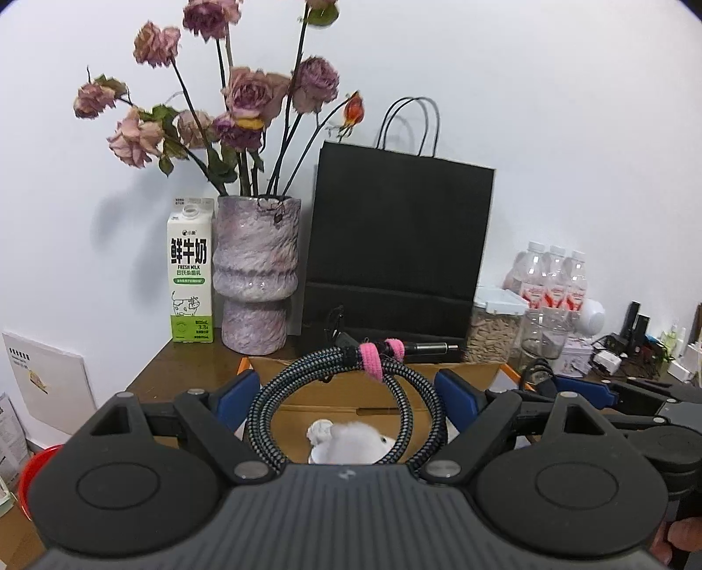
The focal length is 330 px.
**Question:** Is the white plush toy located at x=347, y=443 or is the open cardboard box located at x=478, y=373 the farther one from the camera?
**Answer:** Probably the open cardboard box.

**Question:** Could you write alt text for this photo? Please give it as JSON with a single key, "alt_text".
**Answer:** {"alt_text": "A robot gripper in front of a cluttered table with a vase of faded roses, a carton, a large paper bag and plastic bottles against a pale wall."}

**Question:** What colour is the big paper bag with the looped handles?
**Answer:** Black

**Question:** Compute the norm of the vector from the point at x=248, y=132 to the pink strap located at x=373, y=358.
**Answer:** The distance is about 0.296 m.

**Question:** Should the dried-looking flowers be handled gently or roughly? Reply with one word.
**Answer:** Gently

